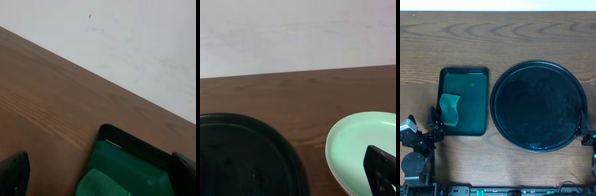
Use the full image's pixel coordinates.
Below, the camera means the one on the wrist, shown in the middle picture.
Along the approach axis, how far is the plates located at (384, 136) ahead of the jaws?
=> 18.2 centimeters.
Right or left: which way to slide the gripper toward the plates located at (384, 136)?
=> Right.
